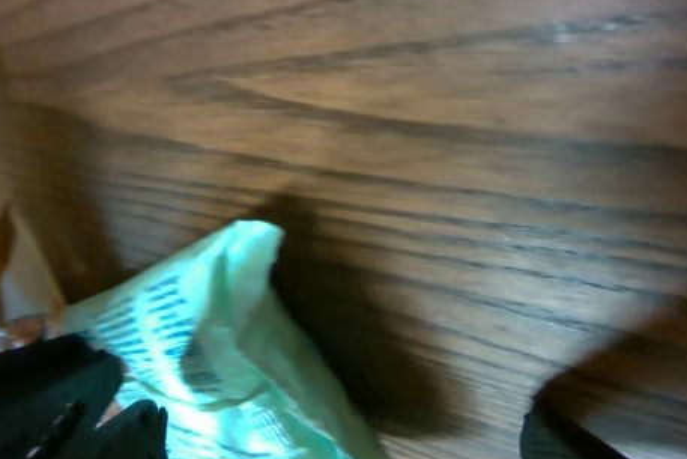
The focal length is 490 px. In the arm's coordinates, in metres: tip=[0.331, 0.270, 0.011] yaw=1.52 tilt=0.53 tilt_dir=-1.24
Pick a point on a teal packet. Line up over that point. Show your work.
Teal packet: pixel (275, 450)
Where the gripper would land: (398, 363)
Offset right in the image ≈ -0.018 m
Offset up in the image ≈ -0.016 m
Image right, in the arm's axes = (cos(yaw), sin(yaw)) = (cos(1.52), sin(1.52)) = (0.051, 0.999)
Image up, in the arm's axes = (-sin(yaw), cos(yaw)) = (-0.999, 0.051)
Move = offset right × image right + offset up × image up = -0.018 × (0.051, 0.999) + (-0.016) × (-0.999, 0.051) = (0.015, -0.019) m
New position = tip + move = (0.331, 0.270) + (0.015, -0.019) = (0.346, 0.251) m
Distance to move = √(0.015² + (-0.019)²) = 0.024 m
Lined up to begin with (within 0.02 m)? 0.024 ≥ 0.02, so no
